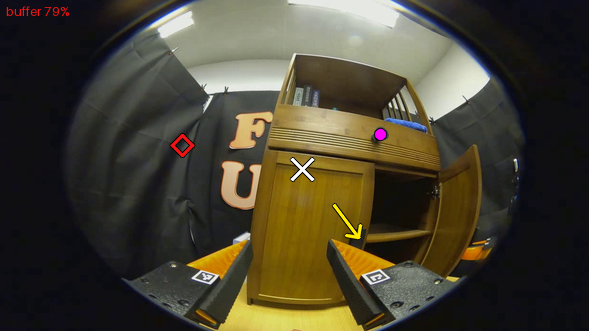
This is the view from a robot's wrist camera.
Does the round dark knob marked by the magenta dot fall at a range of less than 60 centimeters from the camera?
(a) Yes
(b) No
(a)
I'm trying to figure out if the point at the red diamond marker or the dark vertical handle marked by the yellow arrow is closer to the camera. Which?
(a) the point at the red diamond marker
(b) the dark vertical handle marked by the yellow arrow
(b)
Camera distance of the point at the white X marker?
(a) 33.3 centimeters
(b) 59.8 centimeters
(a)
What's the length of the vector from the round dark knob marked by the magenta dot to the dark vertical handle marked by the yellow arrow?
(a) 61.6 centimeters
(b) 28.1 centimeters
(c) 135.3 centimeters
(b)
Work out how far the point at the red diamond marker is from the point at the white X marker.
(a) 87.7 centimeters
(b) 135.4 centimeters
(a)
